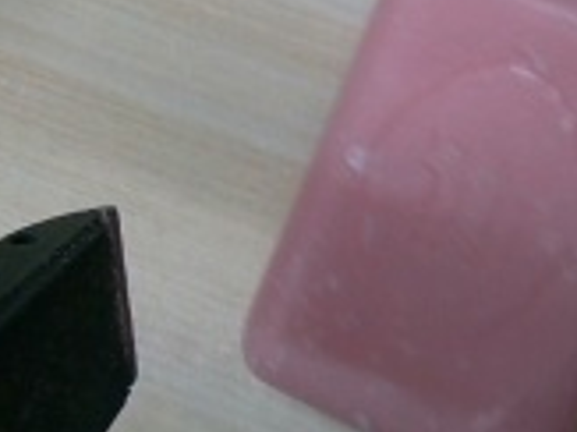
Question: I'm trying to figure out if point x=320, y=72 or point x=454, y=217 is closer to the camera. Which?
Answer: point x=454, y=217

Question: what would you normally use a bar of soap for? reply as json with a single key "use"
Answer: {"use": "washing hands or body"}

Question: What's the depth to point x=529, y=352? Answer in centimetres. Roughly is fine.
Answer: 11 centimetres

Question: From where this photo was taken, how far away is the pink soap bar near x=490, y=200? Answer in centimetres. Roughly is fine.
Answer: 11 centimetres

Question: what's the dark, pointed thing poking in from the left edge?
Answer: probably a gripper finger

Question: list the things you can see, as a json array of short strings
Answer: ["pink bar with rounded corners", "black gripper finger", "light wood-grain surface"]

